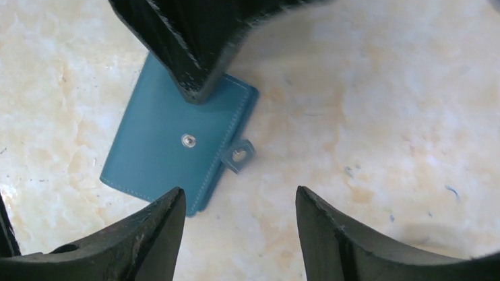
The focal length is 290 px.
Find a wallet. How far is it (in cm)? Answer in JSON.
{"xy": [177, 145], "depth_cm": 20.0}
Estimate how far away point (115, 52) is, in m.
0.196
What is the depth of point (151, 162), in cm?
20.0
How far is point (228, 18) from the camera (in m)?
0.119
